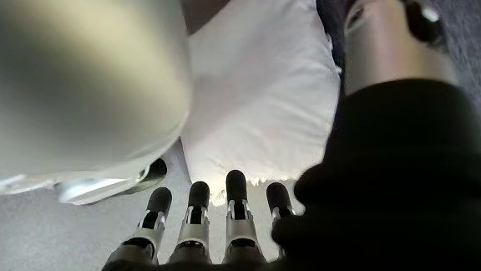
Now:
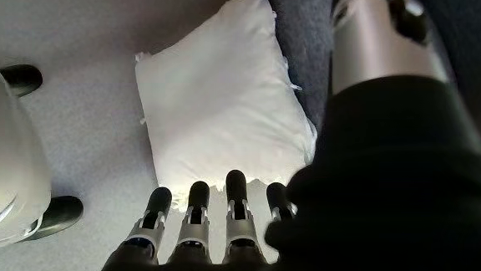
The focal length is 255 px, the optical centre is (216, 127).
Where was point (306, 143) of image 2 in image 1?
hidden
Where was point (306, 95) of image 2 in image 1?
hidden
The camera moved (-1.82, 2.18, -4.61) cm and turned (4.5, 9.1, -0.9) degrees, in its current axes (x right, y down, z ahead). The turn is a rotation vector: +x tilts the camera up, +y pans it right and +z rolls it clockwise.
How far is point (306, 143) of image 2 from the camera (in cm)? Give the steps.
Match in image 1: hidden, so can't triangulate
Depth ≈ 40.0 cm
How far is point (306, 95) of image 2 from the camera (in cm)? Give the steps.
Match in image 1: hidden, so can't triangulate
Depth ≈ 41.5 cm
